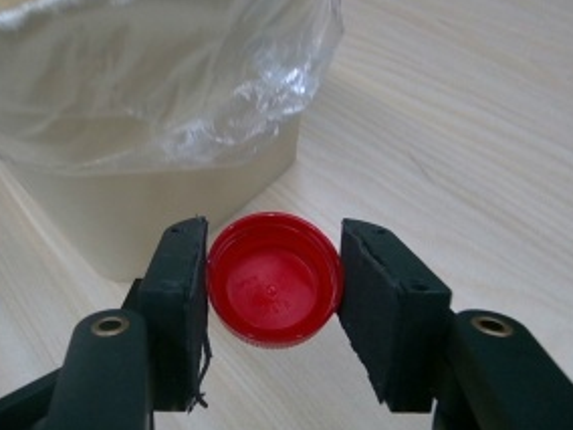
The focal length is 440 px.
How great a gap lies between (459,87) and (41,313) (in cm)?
28.7

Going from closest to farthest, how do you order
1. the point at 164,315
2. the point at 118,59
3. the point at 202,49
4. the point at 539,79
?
the point at 164,315 → the point at 118,59 → the point at 202,49 → the point at 539,79

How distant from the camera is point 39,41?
0.10 metres

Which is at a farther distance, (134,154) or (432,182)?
(432,182)

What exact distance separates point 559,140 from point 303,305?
251mm

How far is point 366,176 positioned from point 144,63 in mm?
159

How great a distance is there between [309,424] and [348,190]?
126 millimetres

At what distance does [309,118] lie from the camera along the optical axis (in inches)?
11.29

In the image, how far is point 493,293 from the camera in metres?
0.22

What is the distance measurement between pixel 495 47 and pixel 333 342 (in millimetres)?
254

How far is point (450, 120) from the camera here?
0.29 m

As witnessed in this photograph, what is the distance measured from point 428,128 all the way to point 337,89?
65mm

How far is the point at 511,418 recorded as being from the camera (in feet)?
0.18

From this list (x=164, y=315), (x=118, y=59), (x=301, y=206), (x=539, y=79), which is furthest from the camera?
(x=539, y=79)

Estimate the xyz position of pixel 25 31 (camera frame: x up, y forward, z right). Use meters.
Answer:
(0.044, 0.099, -0.062)

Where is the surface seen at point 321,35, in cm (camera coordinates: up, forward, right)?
(6.9, 17.3, 1.3)

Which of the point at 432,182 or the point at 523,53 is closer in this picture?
the point at 432,182

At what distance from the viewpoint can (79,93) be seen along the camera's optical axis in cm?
11.9

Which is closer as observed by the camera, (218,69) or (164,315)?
(164,315)

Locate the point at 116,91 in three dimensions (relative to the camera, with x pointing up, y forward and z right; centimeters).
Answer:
(3.7, 12.7, -5.1)

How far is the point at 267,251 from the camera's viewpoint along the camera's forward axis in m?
0.10

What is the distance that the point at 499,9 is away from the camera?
361 mm

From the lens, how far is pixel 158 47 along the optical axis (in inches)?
5.03
